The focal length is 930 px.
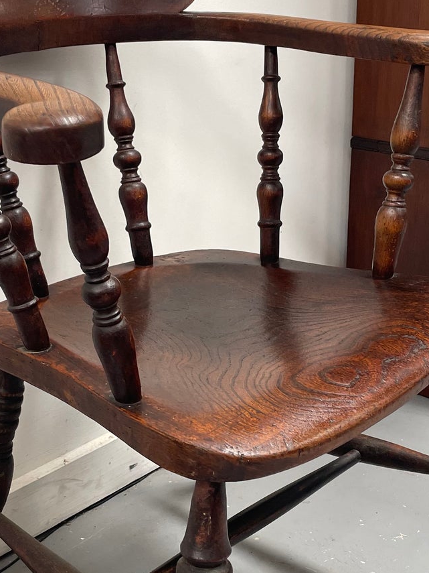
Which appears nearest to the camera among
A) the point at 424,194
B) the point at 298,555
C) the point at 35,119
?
the point at 35,119

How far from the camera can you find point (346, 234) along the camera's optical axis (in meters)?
2.00

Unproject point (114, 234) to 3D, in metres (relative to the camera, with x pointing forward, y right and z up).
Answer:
(1.52, -0.16, 0.08)

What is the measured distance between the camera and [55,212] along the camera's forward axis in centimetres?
142

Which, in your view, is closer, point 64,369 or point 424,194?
point 64,369

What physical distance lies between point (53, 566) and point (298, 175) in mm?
997

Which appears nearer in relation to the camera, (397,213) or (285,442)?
(285,442)

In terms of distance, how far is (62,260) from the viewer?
1.45m

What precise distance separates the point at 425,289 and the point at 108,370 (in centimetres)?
48

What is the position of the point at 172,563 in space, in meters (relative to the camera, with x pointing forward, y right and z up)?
(1.14, -0.05, -0.35)

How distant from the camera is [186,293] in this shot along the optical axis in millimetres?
1193

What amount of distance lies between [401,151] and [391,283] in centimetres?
17

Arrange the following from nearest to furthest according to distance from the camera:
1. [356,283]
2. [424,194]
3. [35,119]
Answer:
1. [35,119]
2. [356,283]
3. [424,194]

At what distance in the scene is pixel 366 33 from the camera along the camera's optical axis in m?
1.14

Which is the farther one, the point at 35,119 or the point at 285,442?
the point at 285,442

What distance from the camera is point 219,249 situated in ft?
4.98

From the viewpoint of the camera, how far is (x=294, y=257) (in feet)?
6.08

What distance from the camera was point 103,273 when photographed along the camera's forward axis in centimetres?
80

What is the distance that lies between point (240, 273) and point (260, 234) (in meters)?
0.12

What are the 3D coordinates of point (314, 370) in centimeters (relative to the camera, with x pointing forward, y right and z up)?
(96, 10, -9)

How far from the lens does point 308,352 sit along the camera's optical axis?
100 centimetres

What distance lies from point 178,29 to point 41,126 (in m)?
0.66

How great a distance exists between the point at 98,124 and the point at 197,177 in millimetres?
895
